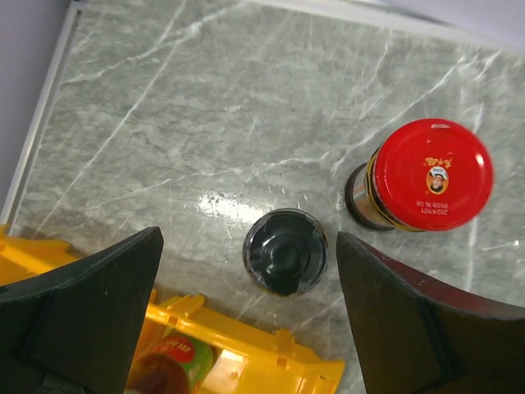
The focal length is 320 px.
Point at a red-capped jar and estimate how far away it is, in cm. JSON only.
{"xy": [427, 180], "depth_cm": 18.1}
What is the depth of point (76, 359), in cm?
8.4
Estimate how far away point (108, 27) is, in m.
0.362
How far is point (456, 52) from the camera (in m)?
0.322
